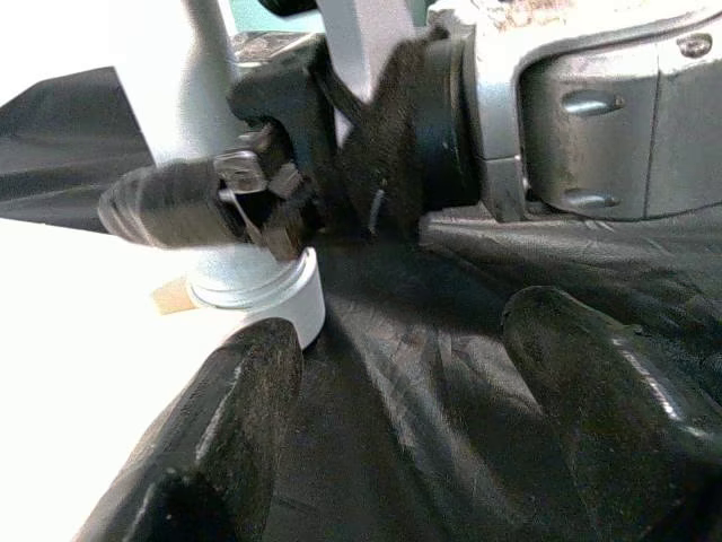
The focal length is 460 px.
Q1. Tell me the depth offset from the spot at 575,386 to the spot at 113,225. Roughly is fine.
A1. Taking the spot at 575,386 as the reference, the spot at 113,225 is farther away by 4cm.

Q2. From this vantage point, how far off is the spot at 317,72? Roughly is fine.
A2. Measured from the camera, the spot at 317,72 is 10cm away.

Q3. What distance is the spot at 315,315 from the camera at? Roughly is fine.
A3. The spot at 315,315 has a depth from the camera of 19cm.

Q4. How far from the camera would you say the spot at 583,306 is? Roughly is fine.
A4. Seen from the camera, the spot at 583,306 lies at a depth of 8cm.

Q5. how far between the spot at 317,72 and the spot at 583,306
Roughly is fine.
A5. The vector from the spot at 317,72 to the spot at 583,306 has a length of 7cm.

Q6. Let me know the depth of the spot at 510,282. Roughly is fine.
A6. The range from the camera to the spot at 510,282 is 20cm.

Q7. Report the depth value at the spot at 490,268. Roughly is fine.
A7. The depth of the spot at 490,268 is 21cm.

